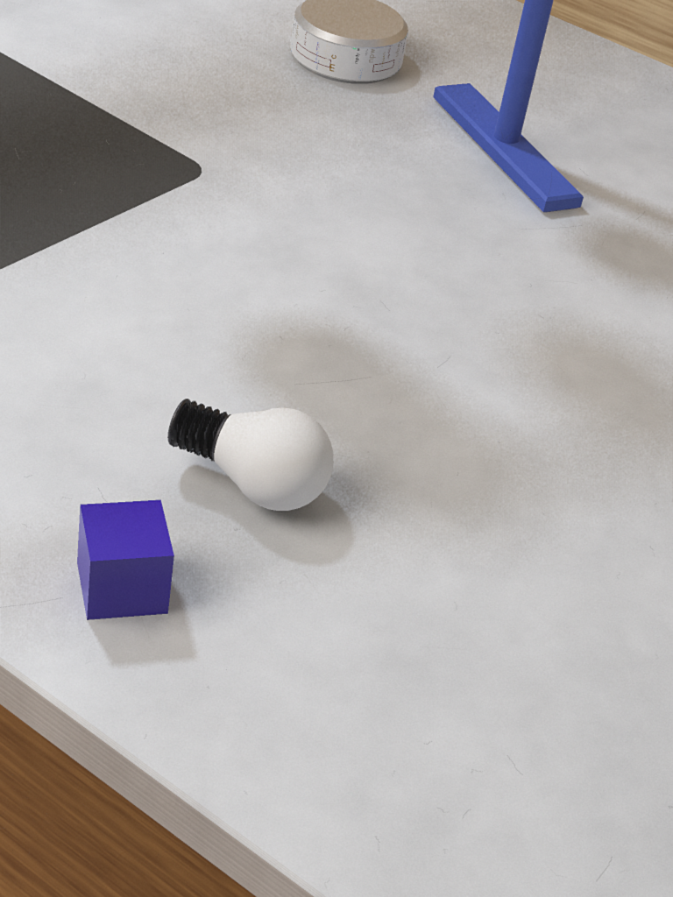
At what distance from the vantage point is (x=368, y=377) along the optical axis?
88.1 centimetres

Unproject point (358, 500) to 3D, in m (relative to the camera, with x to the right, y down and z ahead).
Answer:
(0.011, 0.026, 0.800)

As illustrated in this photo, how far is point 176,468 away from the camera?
0.799m

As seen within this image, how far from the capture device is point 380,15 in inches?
46.04

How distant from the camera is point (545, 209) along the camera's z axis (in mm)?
1045

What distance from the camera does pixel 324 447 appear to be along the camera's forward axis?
763 mm

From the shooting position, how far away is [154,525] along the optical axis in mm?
710

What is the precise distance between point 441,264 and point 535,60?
17.6cm

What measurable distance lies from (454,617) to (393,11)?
1.949 ft

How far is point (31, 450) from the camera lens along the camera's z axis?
2.603 feet

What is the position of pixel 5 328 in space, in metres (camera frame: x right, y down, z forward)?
(-0.182, -0.066, 0.868)

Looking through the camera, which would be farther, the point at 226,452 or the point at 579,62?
the point at 579,62

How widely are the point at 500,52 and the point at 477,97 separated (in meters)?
0.113

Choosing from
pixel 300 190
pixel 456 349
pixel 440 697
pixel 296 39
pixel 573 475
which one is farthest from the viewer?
pixel 296 39

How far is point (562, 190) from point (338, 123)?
0.168m

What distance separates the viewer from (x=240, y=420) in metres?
0.769

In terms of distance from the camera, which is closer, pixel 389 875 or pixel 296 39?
pixel 389 875
